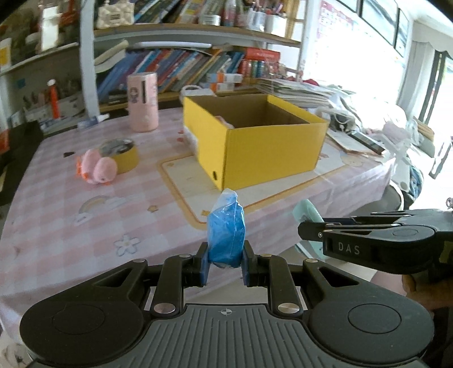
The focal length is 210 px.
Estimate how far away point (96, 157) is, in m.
0.334
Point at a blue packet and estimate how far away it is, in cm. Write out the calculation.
Location: (226, 235)
Opposite edges: (207, 228), (245, 228)
Apparent size = 245 − 207 = 38 px
Real size ≈ 2.3 cm
Distance from the camera = focal length × real size / apparent size = 210 × 2.3 / 38 = 12.7 cm
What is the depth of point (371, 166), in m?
0.526
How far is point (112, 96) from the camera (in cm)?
62.7
